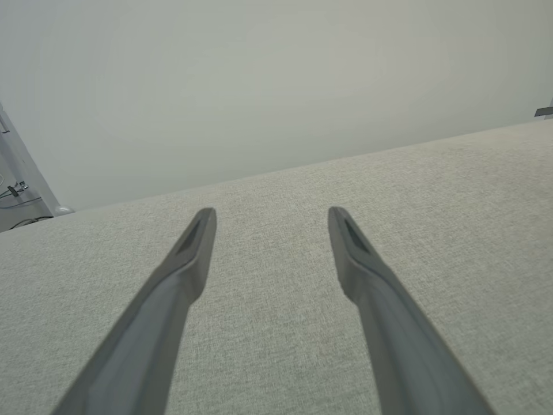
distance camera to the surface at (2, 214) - 109.9 centimetres.
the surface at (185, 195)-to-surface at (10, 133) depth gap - 13.0 centimetres.
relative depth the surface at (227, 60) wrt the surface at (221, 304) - 28.0 centimetres.
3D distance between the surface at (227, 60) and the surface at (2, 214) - 128.5 centimetres.
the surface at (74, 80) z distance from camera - 45.4 centimetres.
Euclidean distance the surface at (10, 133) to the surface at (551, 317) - 77.2 centimetres.
